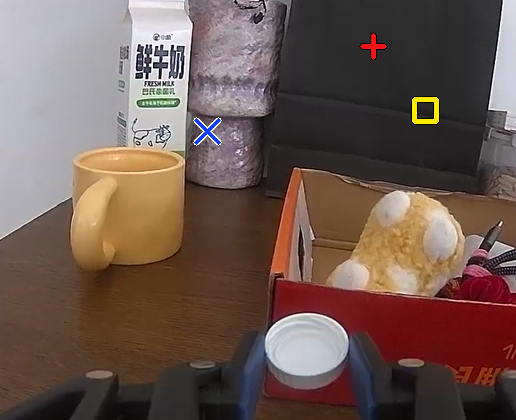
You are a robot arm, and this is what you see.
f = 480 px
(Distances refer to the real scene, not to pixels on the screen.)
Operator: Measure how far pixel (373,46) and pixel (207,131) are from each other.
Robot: about 22.9 cm
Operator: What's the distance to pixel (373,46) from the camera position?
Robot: about 53.2 cm
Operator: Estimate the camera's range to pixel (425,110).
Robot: about 53.7 cm
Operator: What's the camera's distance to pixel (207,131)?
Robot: about 59.6 cm
